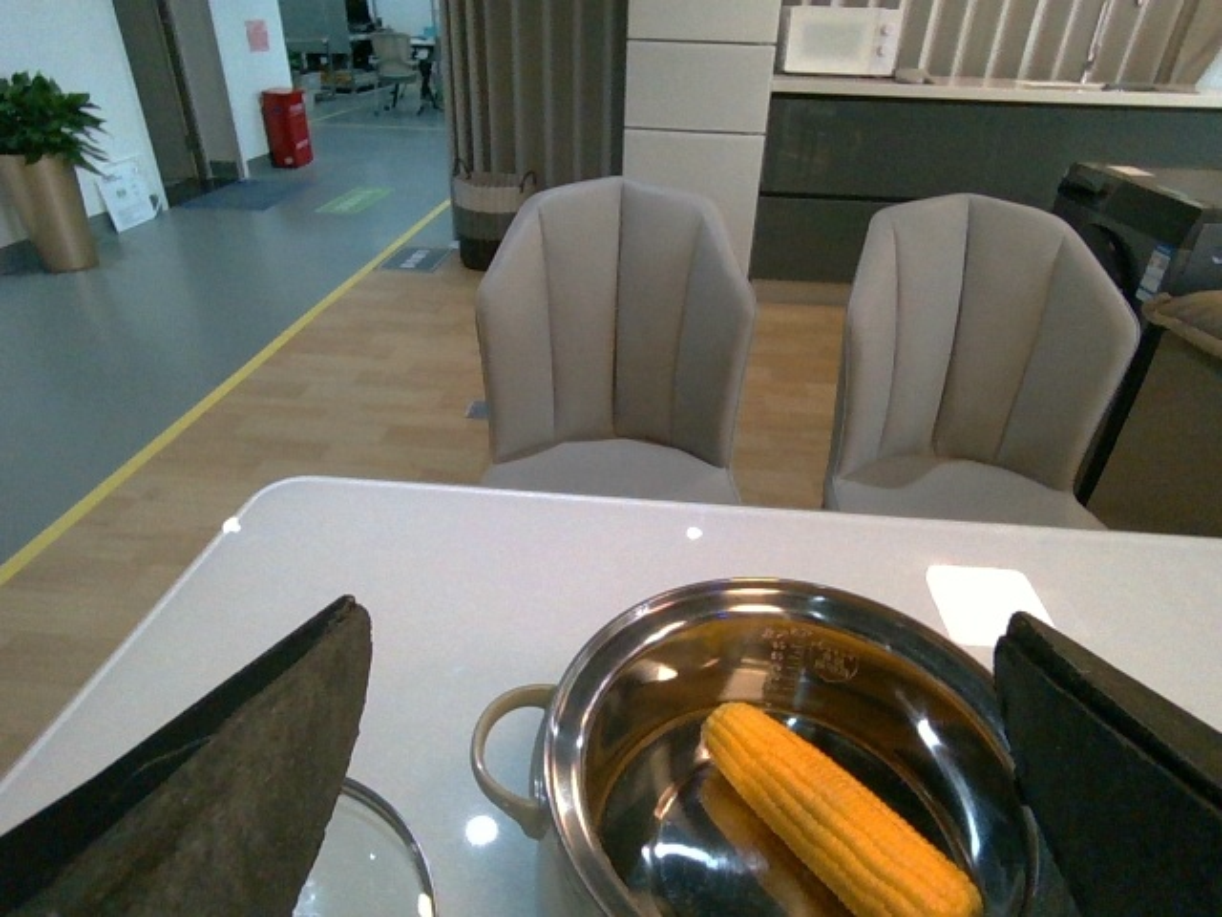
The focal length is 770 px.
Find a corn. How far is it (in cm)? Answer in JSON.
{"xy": [831, 812], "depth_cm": 38.3}
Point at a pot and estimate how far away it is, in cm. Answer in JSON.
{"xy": [569, 751], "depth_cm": 36.2}
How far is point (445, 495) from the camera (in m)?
0.793
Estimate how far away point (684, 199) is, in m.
1.320
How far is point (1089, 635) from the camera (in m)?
0.644
